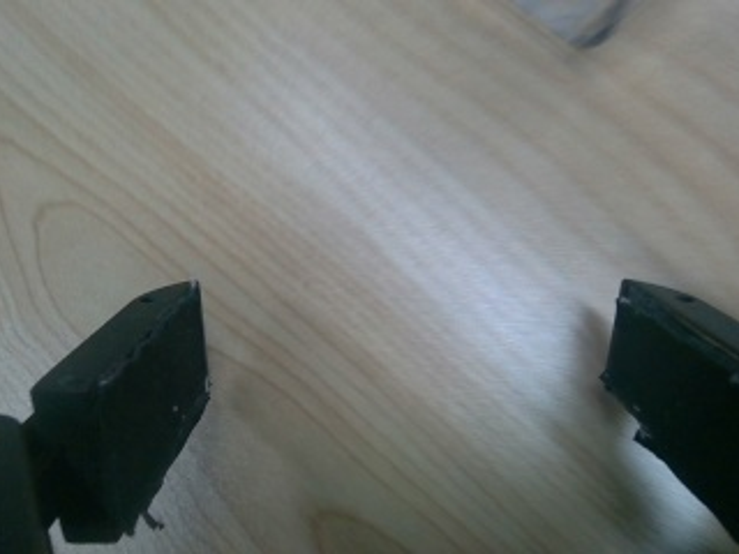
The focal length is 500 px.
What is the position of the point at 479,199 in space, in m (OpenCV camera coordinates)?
(0.025, -0.018, 0.116)

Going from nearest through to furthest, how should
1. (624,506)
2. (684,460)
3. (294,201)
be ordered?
(684,460) → (624,506) → (294,201)

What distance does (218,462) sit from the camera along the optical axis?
104mm

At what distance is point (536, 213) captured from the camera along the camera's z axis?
0.11 meters

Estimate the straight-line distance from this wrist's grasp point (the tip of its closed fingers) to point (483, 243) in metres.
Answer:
0.02

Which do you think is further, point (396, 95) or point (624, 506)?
point (396, 95)

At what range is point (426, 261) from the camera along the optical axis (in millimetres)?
113

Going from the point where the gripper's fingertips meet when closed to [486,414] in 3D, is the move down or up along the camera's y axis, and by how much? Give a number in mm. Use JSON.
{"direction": "down", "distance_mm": 22}

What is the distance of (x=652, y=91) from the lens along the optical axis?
0.12m

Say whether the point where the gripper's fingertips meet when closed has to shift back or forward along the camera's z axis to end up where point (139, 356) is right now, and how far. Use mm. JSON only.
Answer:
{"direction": "back", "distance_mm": 42}

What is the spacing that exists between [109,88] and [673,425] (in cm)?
14.8

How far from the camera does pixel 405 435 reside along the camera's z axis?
10.3 centimetres

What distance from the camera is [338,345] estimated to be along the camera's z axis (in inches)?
4.29

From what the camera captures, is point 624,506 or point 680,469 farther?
point 624,506

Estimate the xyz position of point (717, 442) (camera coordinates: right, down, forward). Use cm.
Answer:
(4.6, 2.2, 6.6)

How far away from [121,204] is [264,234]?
38mm

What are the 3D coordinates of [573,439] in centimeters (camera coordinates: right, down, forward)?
(4.1, 3.2, 10.0)

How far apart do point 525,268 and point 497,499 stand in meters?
0.05

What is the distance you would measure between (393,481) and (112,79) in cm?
12.5

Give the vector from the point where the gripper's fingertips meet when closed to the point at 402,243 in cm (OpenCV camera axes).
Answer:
(0.0, -1.4, 0.2)

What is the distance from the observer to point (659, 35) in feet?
0.41

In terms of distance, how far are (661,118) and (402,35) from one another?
0.219ft

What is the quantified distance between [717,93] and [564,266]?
2.29 inches

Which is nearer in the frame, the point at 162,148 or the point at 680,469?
the point at 680,469

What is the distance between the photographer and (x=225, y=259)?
0.12 m

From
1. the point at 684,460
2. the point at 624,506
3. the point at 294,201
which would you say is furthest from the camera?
the point at 294,201

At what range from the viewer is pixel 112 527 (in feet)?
0.20
